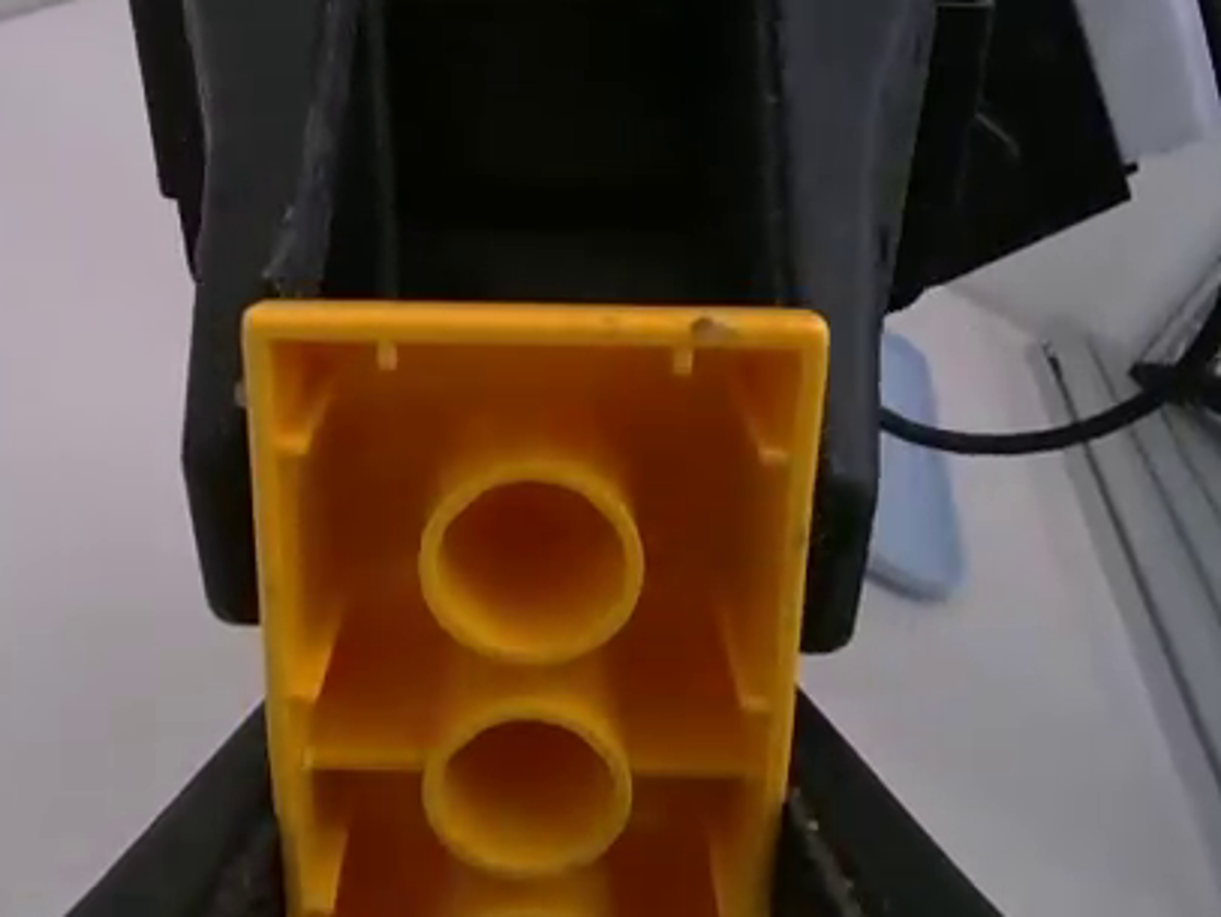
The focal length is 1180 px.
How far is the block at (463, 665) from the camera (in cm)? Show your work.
True size ~ 3.3 cm
Edge pixels: (266, 665), (795, 665)
Size in the image = 795 - 266 = 529 px
Depth = focal length * true size / size in the image = 1180 * 3.3 / 529 = 7.4 cm
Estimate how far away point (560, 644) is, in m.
0.075
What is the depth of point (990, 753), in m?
0.467
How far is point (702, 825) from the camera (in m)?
0.081
